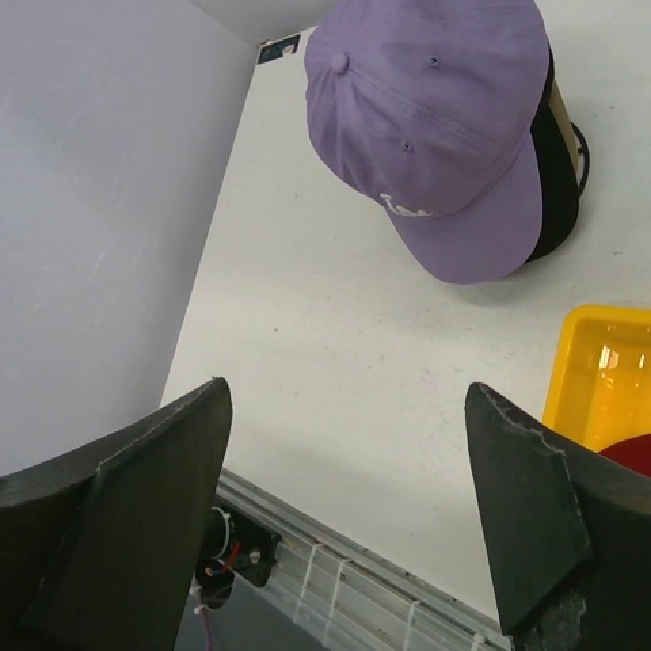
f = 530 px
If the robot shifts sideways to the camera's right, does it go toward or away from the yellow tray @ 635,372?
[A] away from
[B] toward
[B]
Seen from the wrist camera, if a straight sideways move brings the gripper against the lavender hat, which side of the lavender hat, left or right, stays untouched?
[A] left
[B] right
[B]
